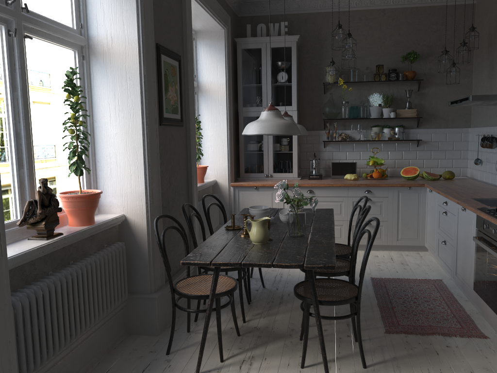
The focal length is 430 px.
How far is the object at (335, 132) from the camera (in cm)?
599.8
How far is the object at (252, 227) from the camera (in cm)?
303.8
